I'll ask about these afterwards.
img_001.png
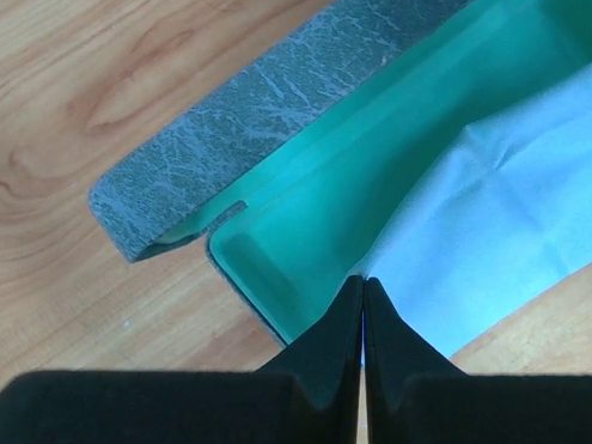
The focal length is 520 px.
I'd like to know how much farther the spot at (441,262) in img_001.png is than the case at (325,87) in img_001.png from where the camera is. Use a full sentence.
The range offset of the spot at (441,262) in img_001.png beyond the case at (325,87) in img_001.png is 69mm.
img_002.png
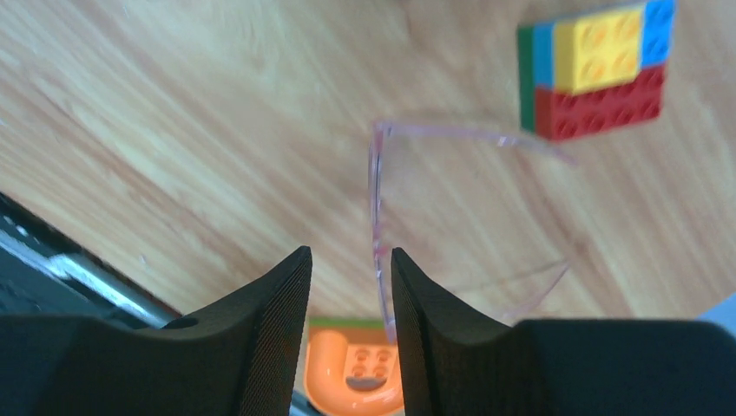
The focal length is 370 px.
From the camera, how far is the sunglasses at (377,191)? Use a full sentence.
The camera is separated from the sunglasses at (377,191) by 253mm.
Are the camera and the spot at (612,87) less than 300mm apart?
Yes.
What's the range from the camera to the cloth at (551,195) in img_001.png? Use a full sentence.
The picture puts the cloth at (551,195) in img_001.png at a depth of 165mm.
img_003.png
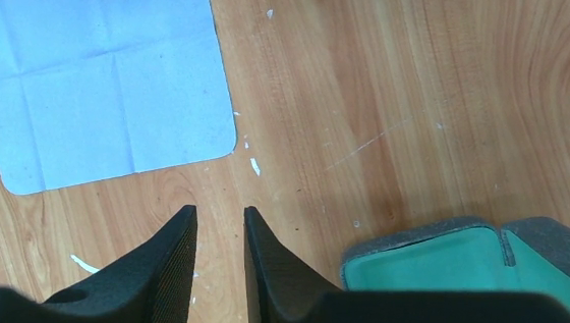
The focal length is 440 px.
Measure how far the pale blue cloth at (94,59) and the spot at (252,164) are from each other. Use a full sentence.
As the crow flies, the pale blue cloth at (94,59) to the spot at (252,164) is 95mm.
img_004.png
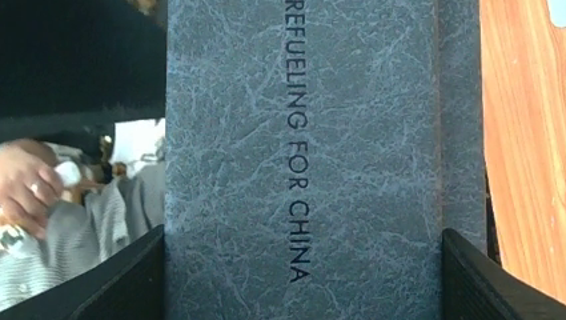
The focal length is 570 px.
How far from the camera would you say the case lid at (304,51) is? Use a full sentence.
From the lens, the case lid at (304,51) is about 137mm away.
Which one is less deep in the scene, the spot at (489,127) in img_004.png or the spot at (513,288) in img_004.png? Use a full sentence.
Between the spot at (489,127) in img_004.png and the spot at (513,288) in img_004.png, the one closer to the camera is the spot at (513,288) in img_004.png.
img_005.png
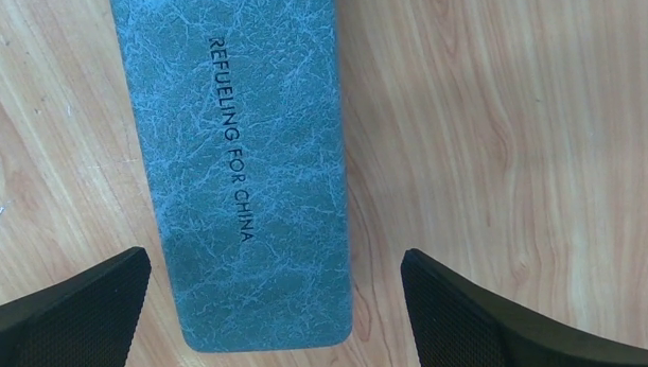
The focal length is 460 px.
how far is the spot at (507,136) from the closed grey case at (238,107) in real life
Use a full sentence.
Measured in 3D, the distance from the closed grey case at (238,107) to the spot at (507,136) is 109mm.
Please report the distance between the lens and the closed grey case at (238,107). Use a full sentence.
The z-distance from the camera to the closed grey case at (238,107) is 141mm.
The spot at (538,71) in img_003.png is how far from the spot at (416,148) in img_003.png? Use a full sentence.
The actual distance between the spot at (416,148) in img_003.png and the spot at (538,71) in img_003.png is close to 56mm.
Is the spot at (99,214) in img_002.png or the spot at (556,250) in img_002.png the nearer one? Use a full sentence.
Out of the spot at (99,214) in img_002.png and the spot at (556,250) in img_002.png, closest to the camera is the spot at (99,214) in img_002.png.
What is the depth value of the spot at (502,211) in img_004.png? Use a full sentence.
From where the picture was taken, the spot at (502,211) in img_004.png is about 350mm away.
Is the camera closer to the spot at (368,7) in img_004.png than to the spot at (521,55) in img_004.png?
Yes.
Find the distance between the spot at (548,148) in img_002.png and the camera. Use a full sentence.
The camera sees the spot at (548,148) in img_002.png at a depth of 253mm.
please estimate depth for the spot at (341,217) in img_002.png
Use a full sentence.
Seen from the camera, the spot at (341,217) in img_002.png lies at a depth of 258mm.
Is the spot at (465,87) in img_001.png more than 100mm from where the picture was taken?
Yes.
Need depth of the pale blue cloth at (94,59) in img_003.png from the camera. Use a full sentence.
The pale blue cloth at (94,59) in img_003.png appears at a camera distance of 209mm.
